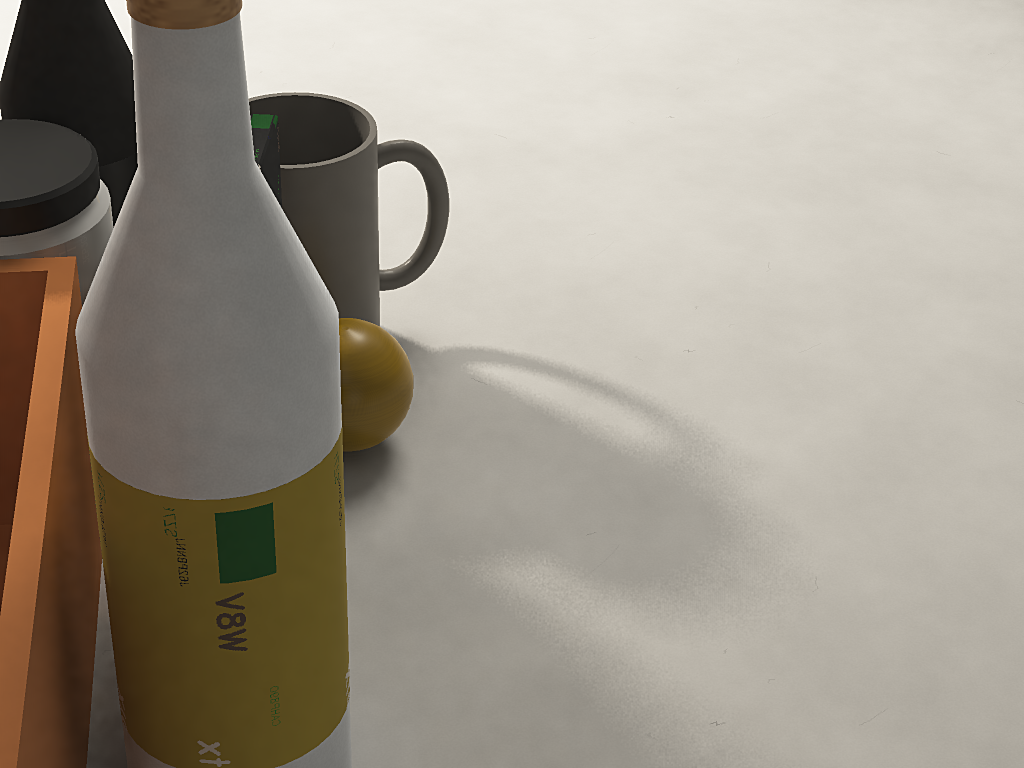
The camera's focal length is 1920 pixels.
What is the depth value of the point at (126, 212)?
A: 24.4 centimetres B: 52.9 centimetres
B
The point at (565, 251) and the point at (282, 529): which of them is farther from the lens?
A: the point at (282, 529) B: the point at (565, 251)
B
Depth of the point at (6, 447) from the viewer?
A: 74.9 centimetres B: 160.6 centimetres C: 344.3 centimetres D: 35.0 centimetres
A
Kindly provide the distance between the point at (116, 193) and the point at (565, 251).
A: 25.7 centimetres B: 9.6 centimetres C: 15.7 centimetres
A
